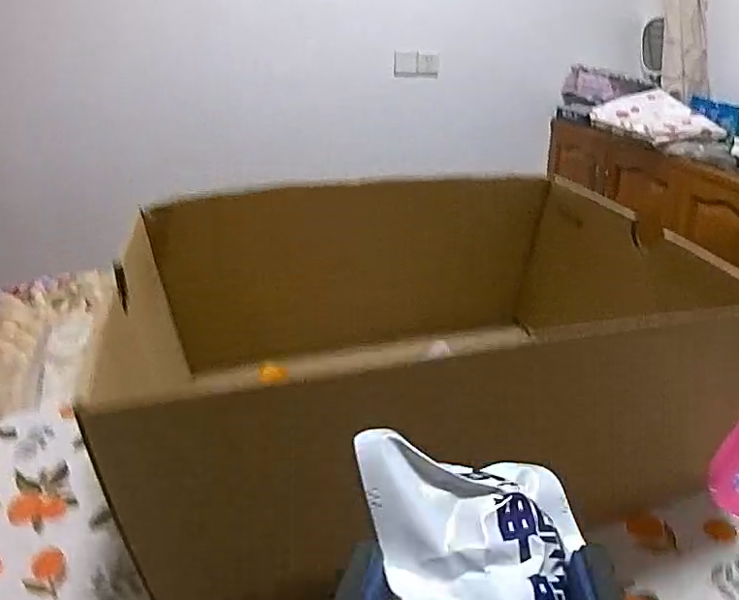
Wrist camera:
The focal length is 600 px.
| estimated 3D distance, the surface at x=489, y=472 to the surface at x=76, y=205 | 7 feet |
| farther-by the surface at x=271, y=5 vs the surface at x=694, y=580 | 5 feet |
| the surface at x=76, y=205 range from camera | 6 feet |
| farther one between the surface at x=203, y=273 and the surface at x=503, y=69 | the surface at x=503, y=69 |
| deeper object, the surface at x=714, y=46 vs the surface at x=489, y=472 | the surface at x=714, y=46 |
| the surface at x=714, y=46 distance from the surface at x=503, y=69 | 3 feet |
